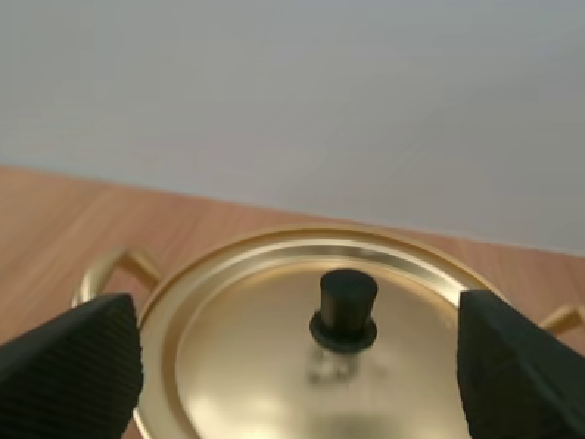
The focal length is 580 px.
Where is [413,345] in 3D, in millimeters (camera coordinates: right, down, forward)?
(51, 52, 240)

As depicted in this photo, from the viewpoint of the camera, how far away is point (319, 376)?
0.222 meters

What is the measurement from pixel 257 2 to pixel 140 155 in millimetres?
156

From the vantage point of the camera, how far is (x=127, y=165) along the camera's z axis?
1.530ft

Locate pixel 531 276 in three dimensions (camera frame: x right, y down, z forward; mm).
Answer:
(172, 41, 401)

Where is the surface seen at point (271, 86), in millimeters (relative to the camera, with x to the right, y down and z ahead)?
(-14, -96, 408)

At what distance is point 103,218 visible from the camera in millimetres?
429

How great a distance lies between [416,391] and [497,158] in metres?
0.239

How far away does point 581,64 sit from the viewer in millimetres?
358

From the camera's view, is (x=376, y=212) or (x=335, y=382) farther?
(x=376, y=212)

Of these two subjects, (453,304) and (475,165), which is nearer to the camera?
(453,304)

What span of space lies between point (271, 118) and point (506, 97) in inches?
6.62

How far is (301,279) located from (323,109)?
0.549ft

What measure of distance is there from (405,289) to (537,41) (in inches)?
7.89

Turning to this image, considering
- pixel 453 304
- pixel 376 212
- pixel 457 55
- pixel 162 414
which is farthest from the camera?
pixel 376 212

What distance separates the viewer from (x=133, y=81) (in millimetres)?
427

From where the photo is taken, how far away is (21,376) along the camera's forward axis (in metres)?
0.089

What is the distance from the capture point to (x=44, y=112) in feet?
1.497

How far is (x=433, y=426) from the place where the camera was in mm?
206

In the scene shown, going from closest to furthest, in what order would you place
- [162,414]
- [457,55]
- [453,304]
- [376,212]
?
1. [162,414]
2. [453,304]
3. [457,55]
4. [376,212]

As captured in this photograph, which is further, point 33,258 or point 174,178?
point 174,178

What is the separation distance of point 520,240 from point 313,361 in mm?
271

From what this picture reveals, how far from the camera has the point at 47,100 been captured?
0.450 m
